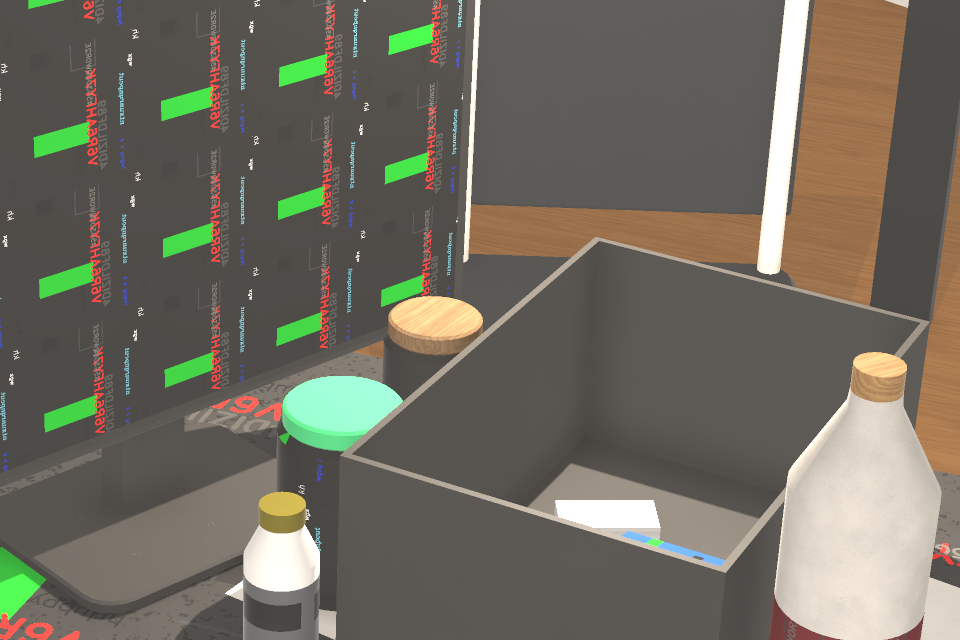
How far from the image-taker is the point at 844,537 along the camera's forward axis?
1421mm

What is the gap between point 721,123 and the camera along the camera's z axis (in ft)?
9.843

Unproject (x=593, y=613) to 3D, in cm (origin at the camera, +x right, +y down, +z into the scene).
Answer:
(6.9, 17.8, 153.8)

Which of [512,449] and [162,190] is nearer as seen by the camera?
[162,190]

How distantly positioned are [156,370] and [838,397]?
19.33 inches

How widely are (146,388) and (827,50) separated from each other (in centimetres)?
348.6

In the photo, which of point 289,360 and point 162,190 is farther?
point 289,360

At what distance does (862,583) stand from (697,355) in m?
0.467

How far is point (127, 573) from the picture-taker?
1743mm

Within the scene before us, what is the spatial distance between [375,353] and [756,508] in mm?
1996

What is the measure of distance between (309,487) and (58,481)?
25.3cm

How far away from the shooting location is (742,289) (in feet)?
6.036

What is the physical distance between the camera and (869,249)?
13.921ft

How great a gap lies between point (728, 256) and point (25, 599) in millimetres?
2587

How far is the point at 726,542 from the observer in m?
1.827

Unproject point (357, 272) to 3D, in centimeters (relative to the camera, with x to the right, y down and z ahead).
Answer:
(-9.0, -3.5, 187.2)

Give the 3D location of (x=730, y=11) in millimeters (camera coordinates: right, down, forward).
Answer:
(290, -357, 2937)

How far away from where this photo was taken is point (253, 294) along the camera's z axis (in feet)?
5.922

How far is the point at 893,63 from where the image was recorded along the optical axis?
5026mm

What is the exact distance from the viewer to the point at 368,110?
1819mm
